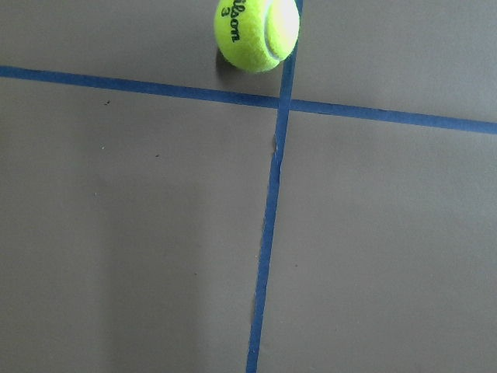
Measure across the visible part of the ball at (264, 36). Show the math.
Physical size ≈ 6.3 cm
Edge pixels: (214, 36), (297, 36)
Size in the image = 297 - 214 = 83 px
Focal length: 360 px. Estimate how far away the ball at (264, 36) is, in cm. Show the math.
Distance from the camera = focal length * physical size / size in the image = 360 * 6.3 / 83 = 27.3 cm
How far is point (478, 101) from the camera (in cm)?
32.2
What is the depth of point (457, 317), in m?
0.338
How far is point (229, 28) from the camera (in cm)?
26.3
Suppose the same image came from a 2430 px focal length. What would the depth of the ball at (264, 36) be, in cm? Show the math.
Distance from the camera = focal length * physical size / size in the image = 2430 * 6.3 / 83 = 184.4 cm
